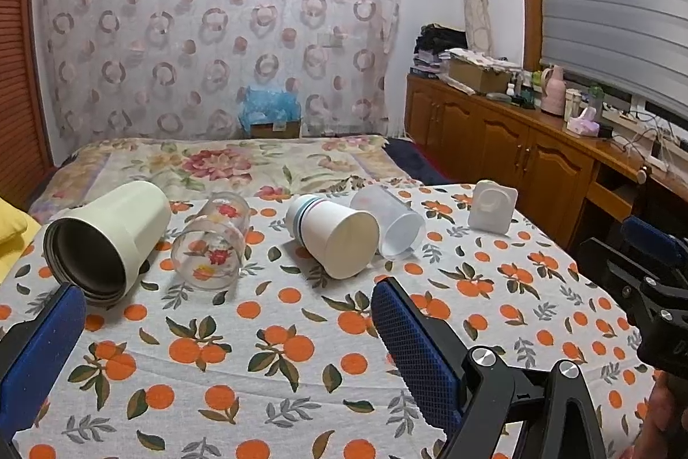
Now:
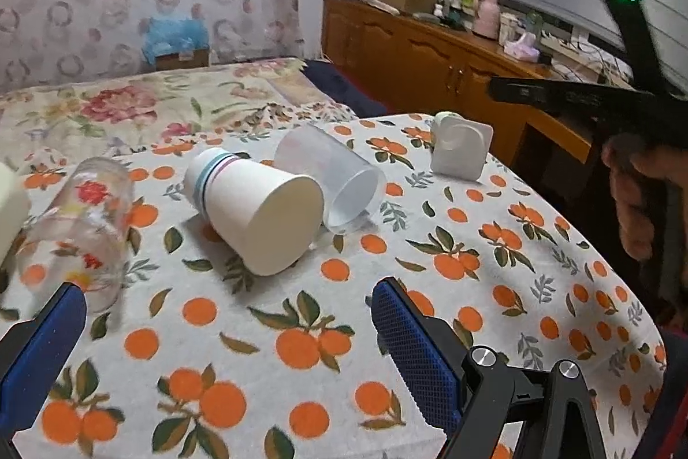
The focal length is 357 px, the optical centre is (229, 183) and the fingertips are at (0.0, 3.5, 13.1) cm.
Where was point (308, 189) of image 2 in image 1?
[368, 221]
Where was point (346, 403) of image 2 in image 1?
[380, 358]
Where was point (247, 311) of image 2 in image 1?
[321, 298]
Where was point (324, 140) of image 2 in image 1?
[389, 198]
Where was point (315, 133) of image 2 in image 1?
[383, 193]
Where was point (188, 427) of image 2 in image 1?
[274, 358]
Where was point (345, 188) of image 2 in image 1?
[393, 225]
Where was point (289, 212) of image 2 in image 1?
[354, 236]
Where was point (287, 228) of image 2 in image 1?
[354, 246]
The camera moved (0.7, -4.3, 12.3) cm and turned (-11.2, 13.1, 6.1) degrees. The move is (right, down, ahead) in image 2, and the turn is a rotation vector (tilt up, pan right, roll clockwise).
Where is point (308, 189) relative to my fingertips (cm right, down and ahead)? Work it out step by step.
Same point in image 1: (368, 221)
Lens distortion: small
With the camera's turn undone = (368, 221) rotated by (11.2, -13.1, -6.1) degrees = (280, 141)
Parallax in y = 141 - 189 = -48 px
Pixels from centre = 141 - 183 = -42 px
Depth = (focal length × move down - pixels from centre × move ahead) / parallax = (357 × (-4.3) - (-42) × 12.3) / (-48) = (-1535.1 - (-516.6)) / (-48) = -1018.5 / (-48) = 21.2 cm
Right of the camera = (x - centre x) × depth / focal length = (308 - 229) × 21.2 / 357 = 4.7 cm
Down from the camera = (y - centre y) × depth / focal length = (189 - 183) × 21.2 / 357 = 0.4 cm
From the fingertips = (right, down, depth) - fingertips = (4.7, 0.4, 21.2) - (0.0, 3.5, 13.1) = (4.7, -3.1, 8.1) cm
Between the fingers? no
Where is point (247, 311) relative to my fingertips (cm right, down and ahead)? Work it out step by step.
Same point in image 1: (321, 298)
Lens distortion: small
With the camera's turn undone = (321, 298) rotated by (11.2, -13.1, -6.1) degrees = (243, 217)
Parallax in y = 217 - 311 = -94 px
Pixels from centre = 217 - 183 = 34 px
Depth = (focal length × move down - pixels from centre × move ahead) / parallax = (357 × (-4.3) - 34 × 12.3) / (-94) = (-1535.1 - 418.2) / (-94) = -1953.3 / (-94) = 20.8 cm
Right of the camera ≈ 1.1 cm
Down from the camera ≈ 7.9 cm
From the fingertips = (right, down, depth) - fingertips = (1.1, 7.9, 20.8) - (0.0, 3.5, 13.1) = (1.1, 4.4, 7.7) cm
Between the fingers? no
